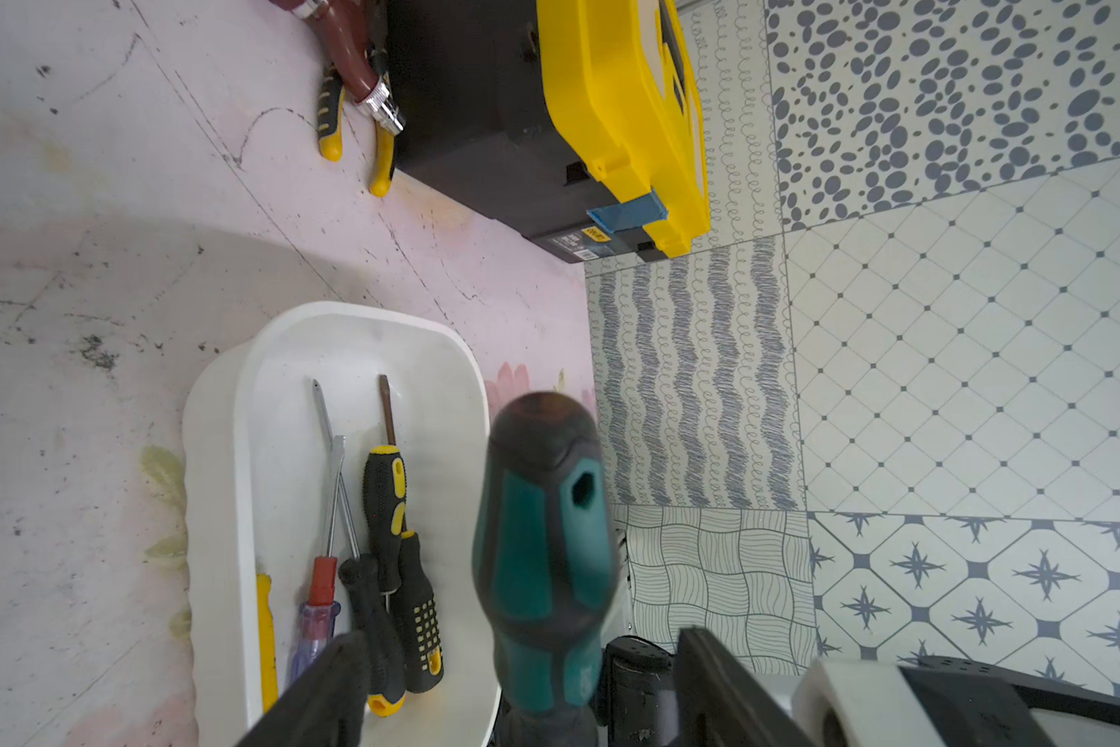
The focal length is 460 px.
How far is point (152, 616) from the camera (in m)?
0.194
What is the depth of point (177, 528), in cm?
20.3
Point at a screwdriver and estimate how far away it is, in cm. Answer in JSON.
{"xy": [414, 597], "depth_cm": 29.5}
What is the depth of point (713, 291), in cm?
67.9
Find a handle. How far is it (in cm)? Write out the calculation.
Pixel: (382, 702)
Edges: (358, 558), (393, 713)
Apparent span = √((393 - 358)² + (713 - 558)²) = 159 px
Physical span ≈ 8.8 cm
Distance from the camera = focal length · physical span / apparent span = 460 · 8.8 / 159 = 25.5 cm
